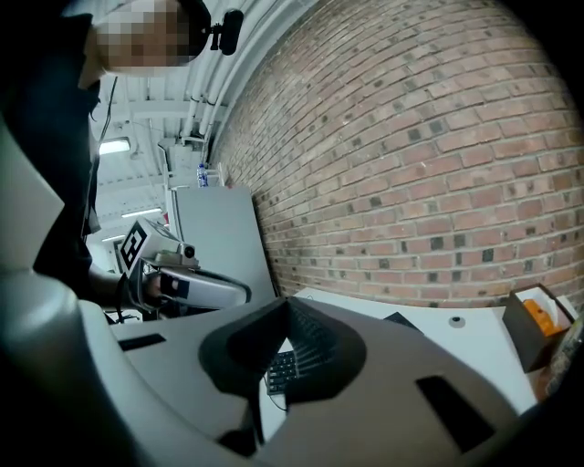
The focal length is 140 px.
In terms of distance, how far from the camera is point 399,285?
42.3 centimetres

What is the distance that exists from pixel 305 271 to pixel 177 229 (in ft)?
2.518

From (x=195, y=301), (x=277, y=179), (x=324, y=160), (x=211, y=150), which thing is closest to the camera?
(x=195, y=301)

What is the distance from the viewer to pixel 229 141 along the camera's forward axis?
4.409 feet

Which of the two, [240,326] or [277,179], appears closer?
[240,326]

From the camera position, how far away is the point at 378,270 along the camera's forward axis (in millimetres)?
483

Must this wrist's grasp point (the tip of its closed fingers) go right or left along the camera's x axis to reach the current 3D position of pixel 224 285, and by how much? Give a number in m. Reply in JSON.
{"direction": "left", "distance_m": 0.059}

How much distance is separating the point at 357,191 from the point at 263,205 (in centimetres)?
69.3

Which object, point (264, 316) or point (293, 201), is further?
point (293, 201)

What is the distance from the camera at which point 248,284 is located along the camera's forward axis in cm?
87.8

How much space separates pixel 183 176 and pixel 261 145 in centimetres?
87.1

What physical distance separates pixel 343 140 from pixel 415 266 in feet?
1.807

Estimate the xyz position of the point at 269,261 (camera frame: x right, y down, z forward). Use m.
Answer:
(-0.163, 0.259, 1.097)

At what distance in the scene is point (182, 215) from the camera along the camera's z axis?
0.655 m

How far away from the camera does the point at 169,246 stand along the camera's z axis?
16.1cm

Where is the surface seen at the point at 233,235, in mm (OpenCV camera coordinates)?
(-367, 40, 856)

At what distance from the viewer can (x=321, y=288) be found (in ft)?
2.392

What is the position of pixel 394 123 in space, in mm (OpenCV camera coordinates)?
(357, -361, 330)

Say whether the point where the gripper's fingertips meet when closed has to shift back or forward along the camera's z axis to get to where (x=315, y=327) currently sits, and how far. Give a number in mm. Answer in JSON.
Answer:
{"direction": "back", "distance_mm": 37}

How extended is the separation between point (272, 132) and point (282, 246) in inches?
30.15

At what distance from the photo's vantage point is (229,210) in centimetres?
85.3

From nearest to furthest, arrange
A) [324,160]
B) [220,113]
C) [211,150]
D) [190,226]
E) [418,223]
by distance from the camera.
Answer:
[418,223], [324,160], [190,226], [220,113], [211,150]

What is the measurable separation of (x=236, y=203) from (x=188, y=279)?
846mm

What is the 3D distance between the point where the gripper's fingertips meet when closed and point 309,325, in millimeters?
38

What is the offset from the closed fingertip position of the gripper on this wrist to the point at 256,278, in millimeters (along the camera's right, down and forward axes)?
(-223, 292, 817)

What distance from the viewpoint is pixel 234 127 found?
3.981ft
